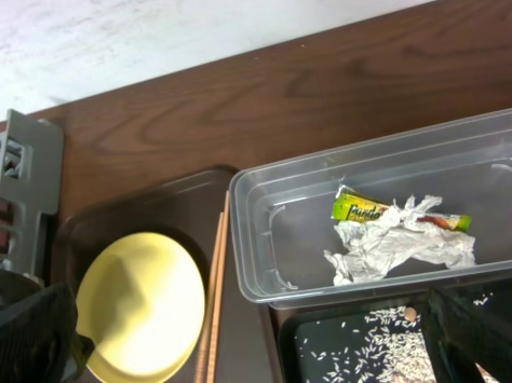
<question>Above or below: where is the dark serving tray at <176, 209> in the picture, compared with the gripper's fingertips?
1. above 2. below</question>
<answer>1. above</answer>
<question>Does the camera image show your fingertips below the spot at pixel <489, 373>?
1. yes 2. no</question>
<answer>2. no</answer>
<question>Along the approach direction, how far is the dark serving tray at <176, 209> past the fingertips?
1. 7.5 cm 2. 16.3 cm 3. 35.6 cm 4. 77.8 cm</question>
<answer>3. 35.6 cm</answer>
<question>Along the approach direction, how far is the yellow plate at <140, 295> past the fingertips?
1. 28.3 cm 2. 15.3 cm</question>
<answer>1. 28.3 cm</answer>
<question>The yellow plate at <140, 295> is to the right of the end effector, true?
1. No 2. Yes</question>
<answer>1. No</answer>
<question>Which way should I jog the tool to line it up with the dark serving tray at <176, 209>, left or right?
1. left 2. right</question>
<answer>1. left</answer>
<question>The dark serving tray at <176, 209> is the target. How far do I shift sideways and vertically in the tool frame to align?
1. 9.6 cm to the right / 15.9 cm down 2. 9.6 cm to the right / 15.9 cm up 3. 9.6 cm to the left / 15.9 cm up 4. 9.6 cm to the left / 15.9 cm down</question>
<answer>4. 9.6 cm to the left / 15.9 cm down</answer>
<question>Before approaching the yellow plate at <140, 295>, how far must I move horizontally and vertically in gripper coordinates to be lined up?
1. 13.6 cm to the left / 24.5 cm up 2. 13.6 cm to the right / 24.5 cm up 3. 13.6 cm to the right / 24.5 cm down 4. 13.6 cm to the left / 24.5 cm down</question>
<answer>4. 13.6 cm to the left / 24.5 cm down</answer>
